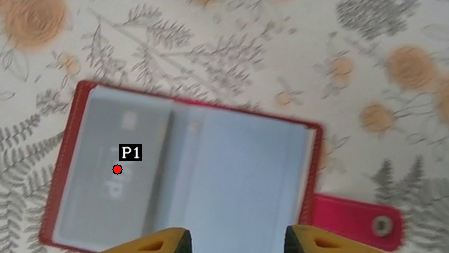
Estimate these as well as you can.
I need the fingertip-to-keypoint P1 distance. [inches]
I'd put it at 5.7 inches.
